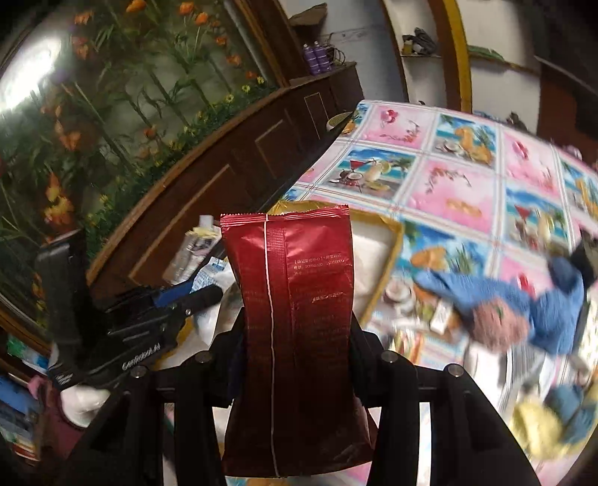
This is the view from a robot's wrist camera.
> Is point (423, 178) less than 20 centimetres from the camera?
no
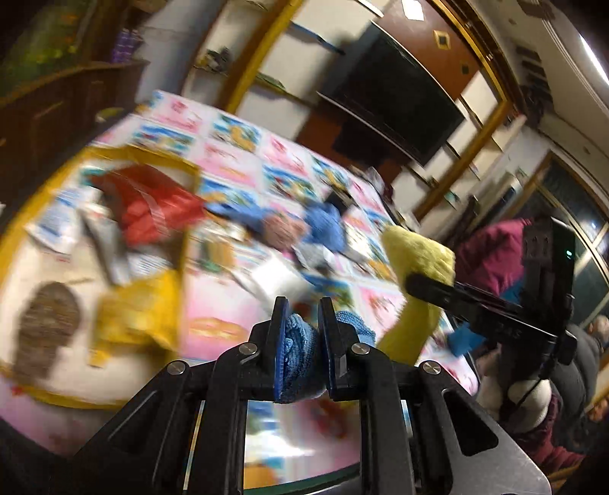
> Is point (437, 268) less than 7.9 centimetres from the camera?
no
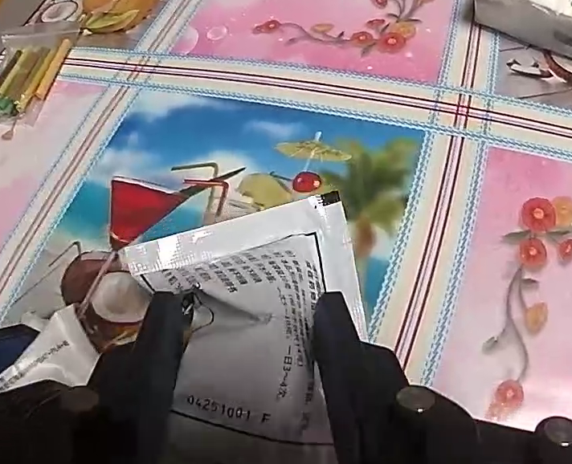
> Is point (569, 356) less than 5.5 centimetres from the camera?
no
